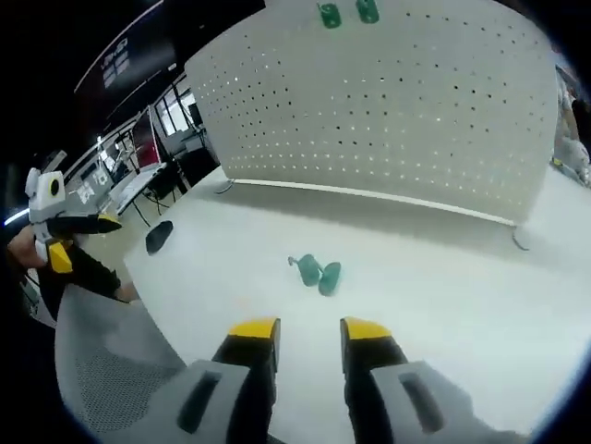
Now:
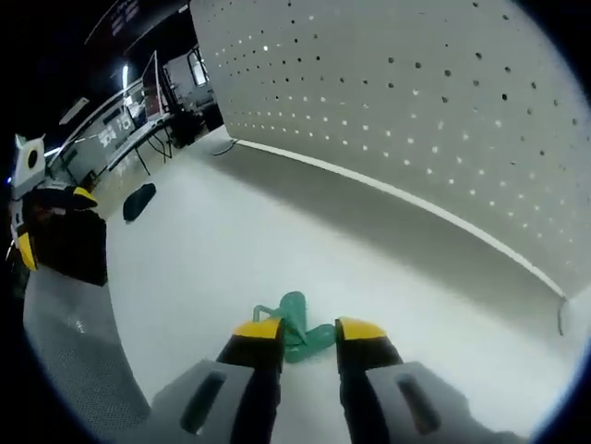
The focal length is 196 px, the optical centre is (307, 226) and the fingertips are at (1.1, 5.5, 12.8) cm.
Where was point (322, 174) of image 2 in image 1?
[316, 193]
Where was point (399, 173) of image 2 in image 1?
[378, 179]
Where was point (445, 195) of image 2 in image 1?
[416, 187]
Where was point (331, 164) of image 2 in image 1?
[321, 185]
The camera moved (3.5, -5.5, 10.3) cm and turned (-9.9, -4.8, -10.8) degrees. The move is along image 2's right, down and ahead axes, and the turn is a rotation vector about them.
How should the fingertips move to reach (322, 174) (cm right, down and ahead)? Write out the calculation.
Same point in image 1: (316, 193)
Lens distortion: too large to triangulate
Estimated depth ≈ 25.9 cm
Right of the camera ≈ 2.1 cm
Down from the camera ≈ -7.1 cm
Offset = (right, down, depth) − fingertips = (2.1, -7.1, 25.9) − (1.1, 5.5, 12.8) = (1.0, -12.6, 13.1) cm
If I closed now, would that point be between the fingertips? no
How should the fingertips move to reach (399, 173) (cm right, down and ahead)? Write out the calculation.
Same point in image 1: (378, 179)
Lens distortion: too large to triangulate
Estimated depth ≈ 19.3 cm
Right of the camera ≈ 10.1 cm
Down from the camera ≈ -5.9 cm
Offset = (right, down, depth) − fingertips = (10.1, -5.9, 19.3) − (1.1, 5.5, 12.8) = (9.0, -11.4, 6.5) cm
If I closed now, would that point be between the fingertips? no
